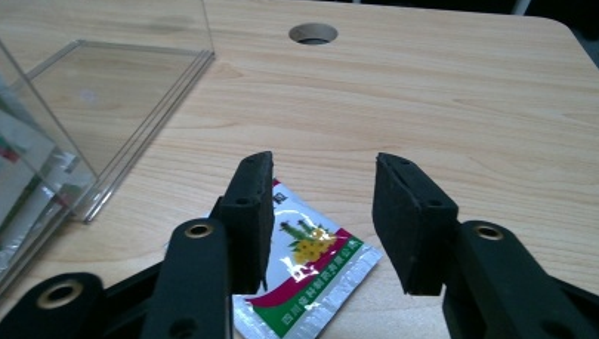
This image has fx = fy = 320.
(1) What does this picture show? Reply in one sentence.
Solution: A black two-fingered gripper is held over a colourful sachet on a light wooden table, with a clear plastic box to the left.
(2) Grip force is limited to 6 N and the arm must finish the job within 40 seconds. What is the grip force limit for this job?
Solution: 6 N
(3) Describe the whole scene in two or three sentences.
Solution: A pale wood-grain tabletop fills most of the view, with a round hole near its far side. A clear box on the left has shiny packaging in its nearer part, and a printed packet lies flat on the table. Two black gripper fingers reach in from the bottom of the view.
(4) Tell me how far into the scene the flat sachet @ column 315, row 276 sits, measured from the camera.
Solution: 15 cm
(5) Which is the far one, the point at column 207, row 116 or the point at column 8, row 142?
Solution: The point at column 207, row 116
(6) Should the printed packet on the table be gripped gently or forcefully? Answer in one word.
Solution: Gently
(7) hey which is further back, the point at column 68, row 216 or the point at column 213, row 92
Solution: The point at column 213, row 92
